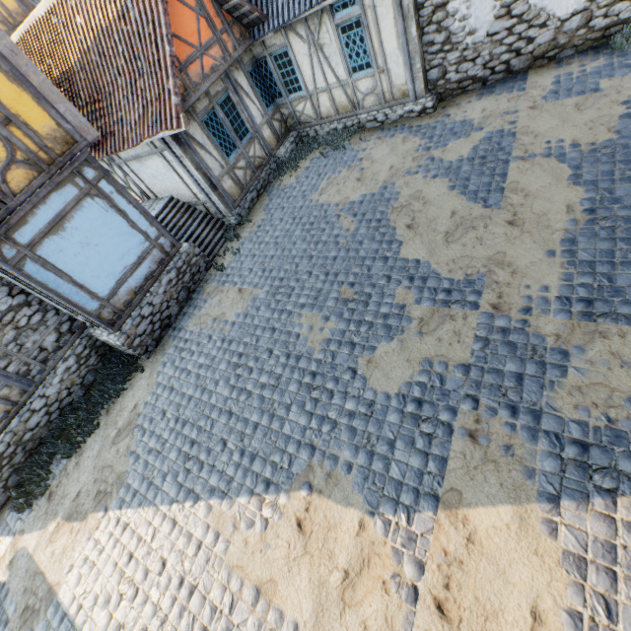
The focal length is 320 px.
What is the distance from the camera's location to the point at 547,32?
317 inches

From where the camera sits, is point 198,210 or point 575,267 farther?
point 198,210

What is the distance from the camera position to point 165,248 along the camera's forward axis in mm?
8734

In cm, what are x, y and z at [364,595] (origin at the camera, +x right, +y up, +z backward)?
(61, -351, -396)

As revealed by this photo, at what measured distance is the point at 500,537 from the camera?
3.74 meters

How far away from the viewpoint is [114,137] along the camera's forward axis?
873cm

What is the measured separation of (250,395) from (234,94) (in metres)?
9.18

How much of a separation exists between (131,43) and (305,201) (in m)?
5.45

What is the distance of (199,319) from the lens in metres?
8.50

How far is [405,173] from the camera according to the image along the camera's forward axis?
8398 millimetres

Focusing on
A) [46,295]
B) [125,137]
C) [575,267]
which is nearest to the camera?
[575,267]

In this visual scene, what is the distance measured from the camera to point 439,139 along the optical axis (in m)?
8.62

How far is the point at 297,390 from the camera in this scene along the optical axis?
601cm

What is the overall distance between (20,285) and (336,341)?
7460 millimetres

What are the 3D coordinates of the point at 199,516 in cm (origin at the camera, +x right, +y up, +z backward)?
(-199, -344, -541)

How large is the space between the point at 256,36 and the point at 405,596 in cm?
1312

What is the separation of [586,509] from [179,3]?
12234mm

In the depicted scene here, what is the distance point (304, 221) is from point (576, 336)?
6.80 metres

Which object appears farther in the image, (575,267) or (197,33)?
(197,33)

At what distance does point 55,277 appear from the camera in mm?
6777

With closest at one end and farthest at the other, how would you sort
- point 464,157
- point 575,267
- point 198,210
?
1. point 575,267
2. point 464,157
3. point 198,210

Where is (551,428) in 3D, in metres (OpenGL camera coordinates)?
(3.08, -1.47, -4.12)
